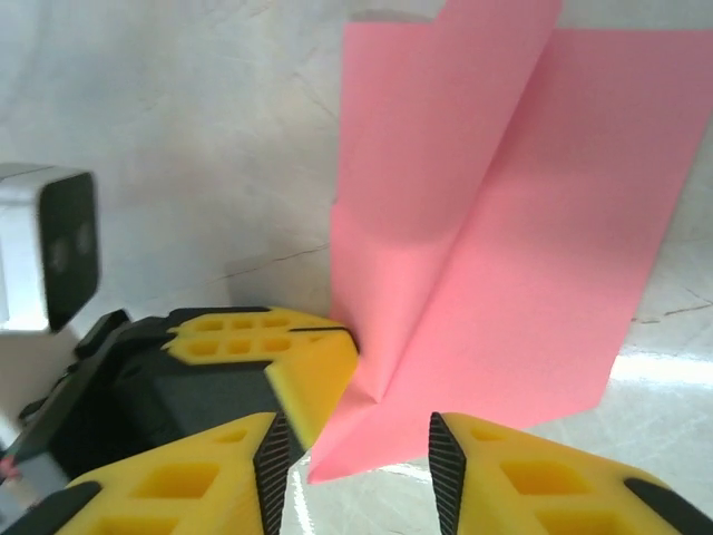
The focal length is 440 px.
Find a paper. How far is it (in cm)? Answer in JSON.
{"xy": [508, 331], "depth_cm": 13.7}
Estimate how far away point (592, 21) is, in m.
0.101
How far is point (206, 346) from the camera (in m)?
0.149
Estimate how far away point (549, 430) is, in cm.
14.0
